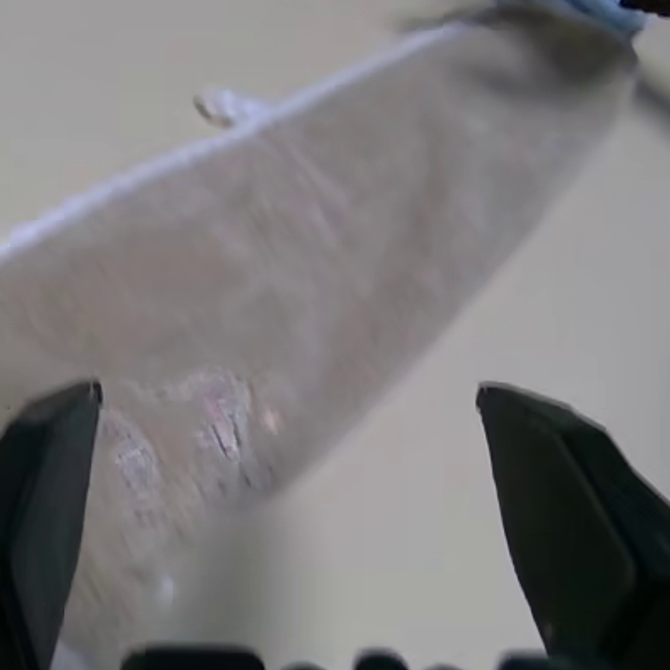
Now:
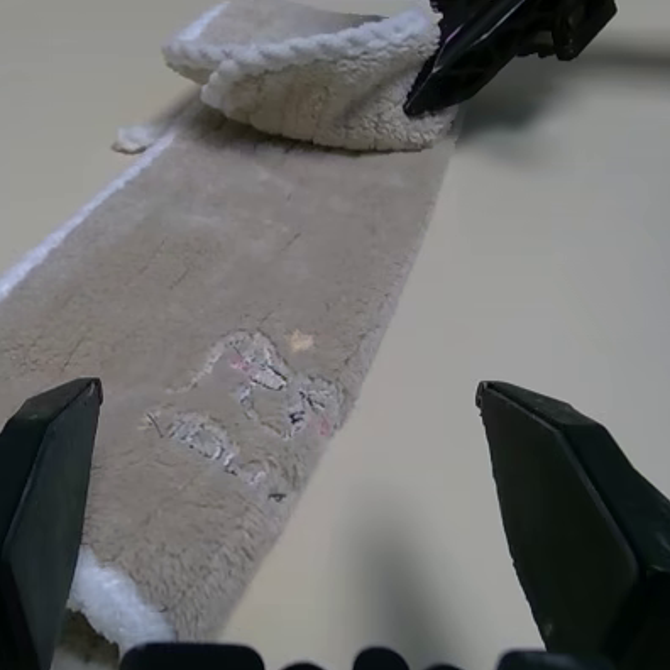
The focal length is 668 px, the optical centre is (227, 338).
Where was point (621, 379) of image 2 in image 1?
hidden
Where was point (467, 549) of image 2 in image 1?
[441, 585]
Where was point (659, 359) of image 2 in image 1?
hidden
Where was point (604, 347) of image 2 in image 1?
hidden
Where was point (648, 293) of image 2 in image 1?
[643, 413]
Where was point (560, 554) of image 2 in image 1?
on the gripper
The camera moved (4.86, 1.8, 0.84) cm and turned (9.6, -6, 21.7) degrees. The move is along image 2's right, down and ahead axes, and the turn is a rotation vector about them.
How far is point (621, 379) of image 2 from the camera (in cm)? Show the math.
Match in image 1: hidden, so can't triangulate
Depth by eye ≈ 19.7 cm
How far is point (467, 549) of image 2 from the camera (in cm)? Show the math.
Match in image 1: (441, 585)
Lens distortion: small
Without the rotation = (441, 585) rotated by (-9.6, 6, -21.7) degrees = (648, 609)
Parallax in x = 648 − 467 = 181 px
Pixels from centre = 648 − 227 = 421 px
Depth = (focal length × move right − pixels from centre × move ahead) ÷ parallax = (668 × 4.86 − 421 × 0.84) ÷ 181 = (3246.48 − 353.64) ÷ 181 = 2892.84 ÷ 181 = 16.0 cm
